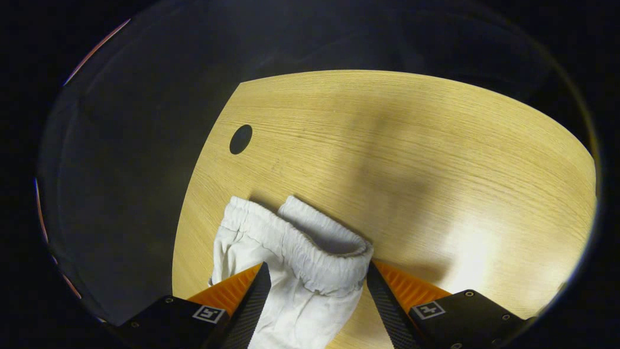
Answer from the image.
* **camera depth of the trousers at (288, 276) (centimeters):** 14.9
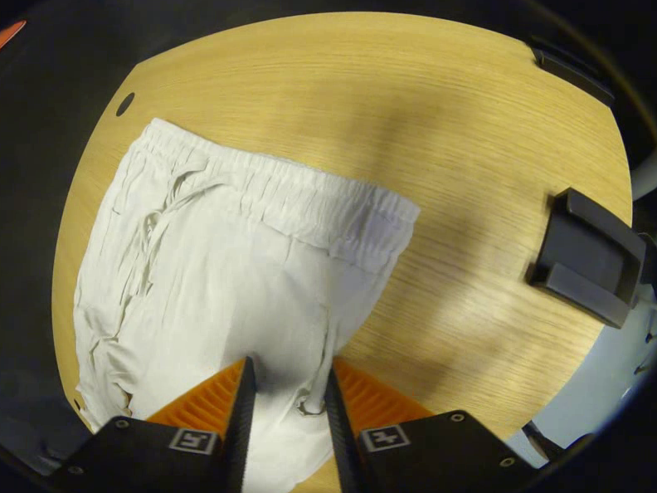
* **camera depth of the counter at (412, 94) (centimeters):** 14.2
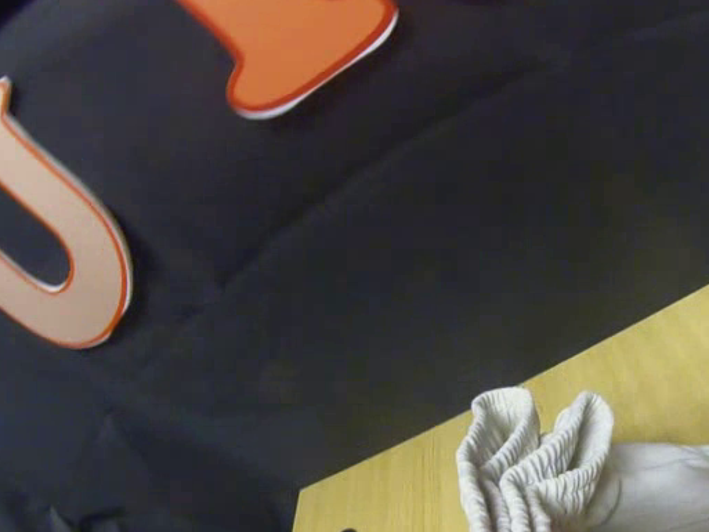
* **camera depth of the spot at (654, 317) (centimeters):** 47.7
